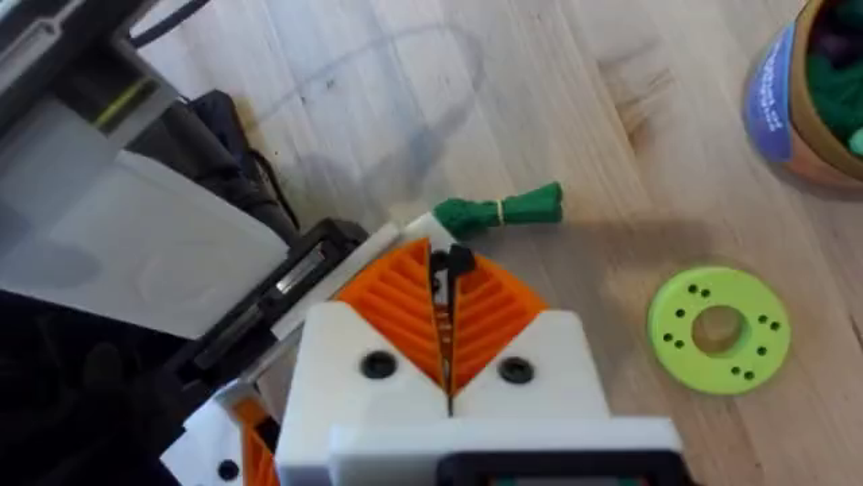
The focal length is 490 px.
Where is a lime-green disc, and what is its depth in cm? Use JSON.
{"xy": [719, 328], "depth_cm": 35.6}
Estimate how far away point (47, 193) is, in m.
0.14
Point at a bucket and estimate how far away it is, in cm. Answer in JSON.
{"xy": [808, 100], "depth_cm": 25.4}
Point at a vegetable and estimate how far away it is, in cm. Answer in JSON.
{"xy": [498, 209], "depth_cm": 36.1}
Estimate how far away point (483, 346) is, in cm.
15.4
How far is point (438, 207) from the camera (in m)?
0.38
